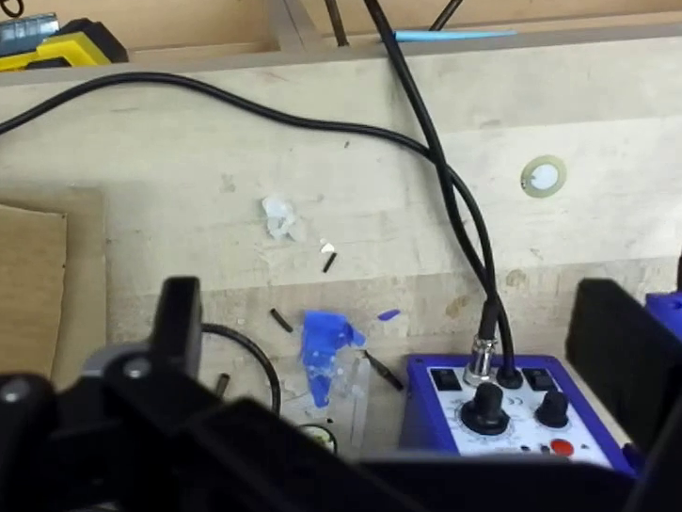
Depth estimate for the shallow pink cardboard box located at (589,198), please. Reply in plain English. I can't see the shallow pink cardboard box here.
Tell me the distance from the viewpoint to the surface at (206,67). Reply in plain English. The camera sees the surface at (206,67) at a depth of 14.5 inches.
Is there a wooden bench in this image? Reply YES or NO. YES
